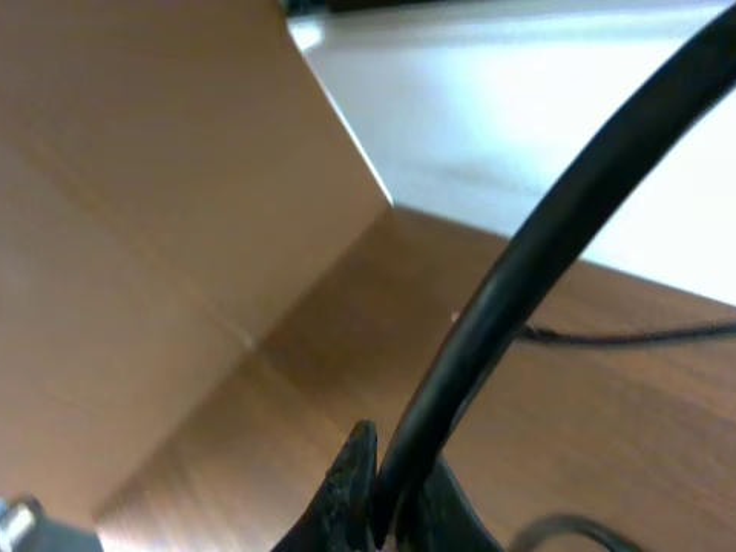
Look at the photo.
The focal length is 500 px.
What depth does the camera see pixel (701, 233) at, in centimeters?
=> roughly 55.9cm
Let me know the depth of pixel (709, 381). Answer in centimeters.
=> roughly 56.1cm
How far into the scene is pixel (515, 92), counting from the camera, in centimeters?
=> roughly 60.4cm
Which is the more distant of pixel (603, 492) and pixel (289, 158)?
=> pixel (289, 158)
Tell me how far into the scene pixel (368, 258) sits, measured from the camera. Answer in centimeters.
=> roughly 99.6cm
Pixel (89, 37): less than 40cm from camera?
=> no
